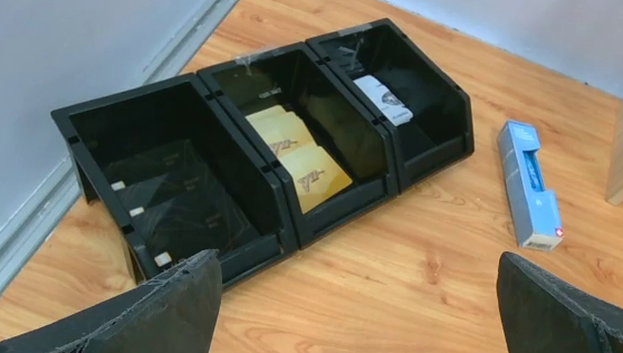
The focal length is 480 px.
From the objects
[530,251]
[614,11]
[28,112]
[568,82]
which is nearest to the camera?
[28,112]

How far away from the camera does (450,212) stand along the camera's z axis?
0.506 meters

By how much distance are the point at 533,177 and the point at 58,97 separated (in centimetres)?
48.2

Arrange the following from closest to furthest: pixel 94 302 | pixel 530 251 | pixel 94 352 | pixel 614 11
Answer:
pixel 94 352 < pixel 94 302 < pixel 530 251 < pixel 614 11

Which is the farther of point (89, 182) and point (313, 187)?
point (313, 187)

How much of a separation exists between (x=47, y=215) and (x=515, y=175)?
0.469 metres

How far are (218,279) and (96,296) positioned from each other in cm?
28.6

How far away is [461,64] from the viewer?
67.7cm

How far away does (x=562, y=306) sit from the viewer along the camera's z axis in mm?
95

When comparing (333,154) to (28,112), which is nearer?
(28,112)

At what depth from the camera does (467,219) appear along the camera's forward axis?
50.5 centimetres

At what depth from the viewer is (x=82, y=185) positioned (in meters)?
0.409

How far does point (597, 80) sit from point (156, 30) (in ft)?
2.093

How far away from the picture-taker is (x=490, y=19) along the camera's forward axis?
715mm

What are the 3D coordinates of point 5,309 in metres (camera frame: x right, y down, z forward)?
(-0.224, 0.099, 0.372)

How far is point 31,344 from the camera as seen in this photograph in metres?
0.078

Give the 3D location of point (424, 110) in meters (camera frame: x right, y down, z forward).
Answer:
(0.132, -0.077, 0.554)

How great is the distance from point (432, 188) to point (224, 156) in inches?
9.00

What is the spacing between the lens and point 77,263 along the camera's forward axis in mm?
405

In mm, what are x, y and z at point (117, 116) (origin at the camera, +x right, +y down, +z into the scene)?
(-160, -49, 425)

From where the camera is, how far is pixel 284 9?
667mm

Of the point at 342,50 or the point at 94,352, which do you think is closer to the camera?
the point at 94,352

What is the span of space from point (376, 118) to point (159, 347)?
375mm
